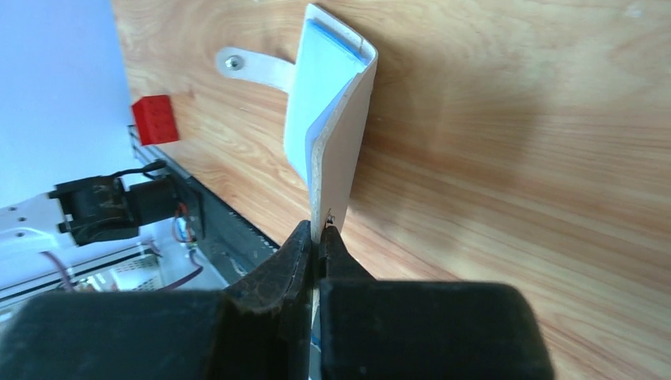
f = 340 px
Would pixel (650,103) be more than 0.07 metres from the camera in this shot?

Yes

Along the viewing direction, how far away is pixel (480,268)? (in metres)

0.159 metres

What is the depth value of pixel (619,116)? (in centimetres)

10.7 centimetres

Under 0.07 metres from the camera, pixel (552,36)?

No

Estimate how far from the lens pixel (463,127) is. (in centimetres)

14.9 centimetres

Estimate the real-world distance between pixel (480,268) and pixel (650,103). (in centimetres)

9.0 centimetres

